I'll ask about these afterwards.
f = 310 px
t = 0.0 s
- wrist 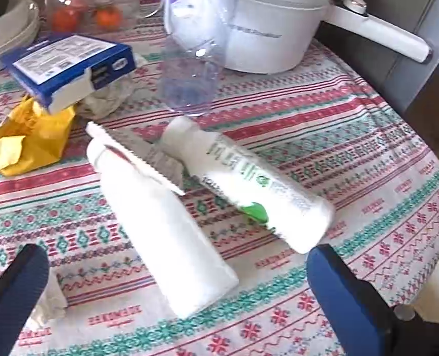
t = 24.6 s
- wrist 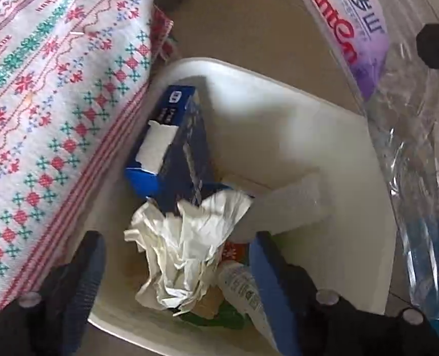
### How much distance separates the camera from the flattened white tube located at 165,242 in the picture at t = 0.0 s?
21.0cm

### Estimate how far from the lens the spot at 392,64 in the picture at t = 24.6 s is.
11.1cm

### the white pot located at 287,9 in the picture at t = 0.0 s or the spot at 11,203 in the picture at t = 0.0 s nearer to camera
The spot at 11,203 in the picture at t = 0.0 s

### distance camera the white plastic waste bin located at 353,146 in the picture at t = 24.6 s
27.7cm

